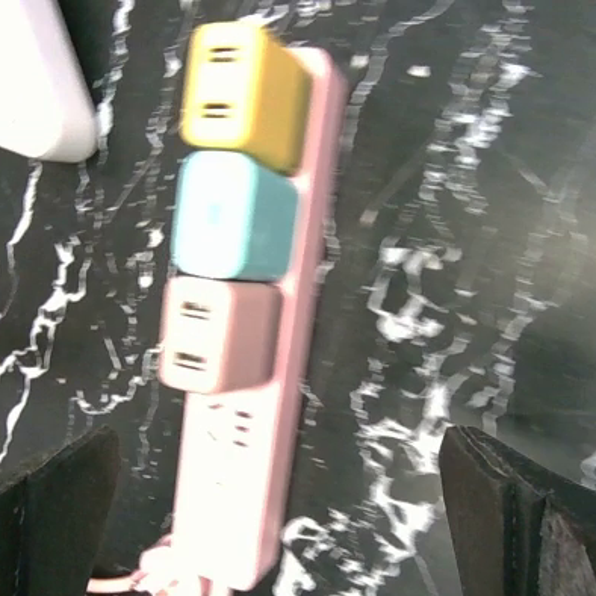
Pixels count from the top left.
Scanning this photo from top to bottom, which of the pink power strip or the yellow plug do you reach last? the pink power strip
After rotating the image 180 degrees, would the yellow plug be shown higher than the pink power strip? no
